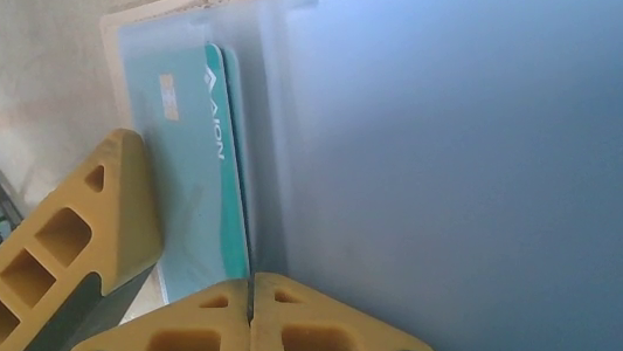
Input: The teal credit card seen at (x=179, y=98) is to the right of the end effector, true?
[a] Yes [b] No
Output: b
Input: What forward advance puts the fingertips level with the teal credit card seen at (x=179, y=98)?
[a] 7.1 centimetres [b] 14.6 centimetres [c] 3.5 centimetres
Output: c
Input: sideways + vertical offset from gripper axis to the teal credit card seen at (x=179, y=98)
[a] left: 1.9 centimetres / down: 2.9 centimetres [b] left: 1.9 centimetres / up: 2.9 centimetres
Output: b
